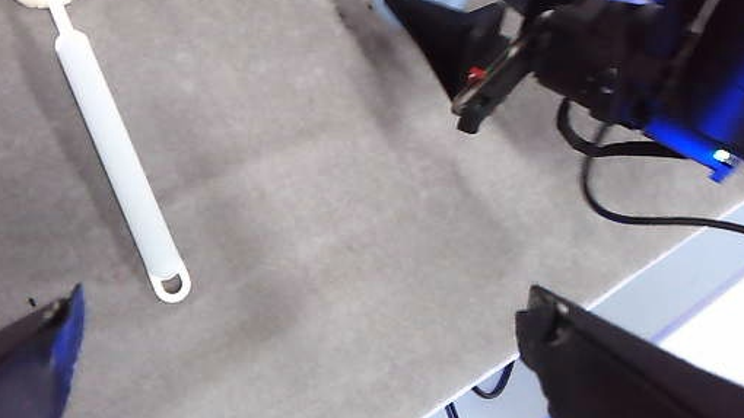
Q: How close are the fingertips to the cup brush at column 114, row 147, distance-wise?
A: About 0.256 meters.
